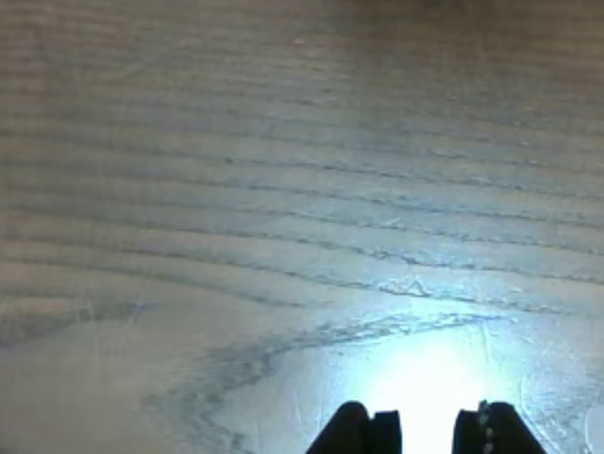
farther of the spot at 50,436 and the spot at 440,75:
The spot at 50,436.
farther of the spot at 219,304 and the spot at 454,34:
The spot at 219,304.
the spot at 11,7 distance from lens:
19 cm.
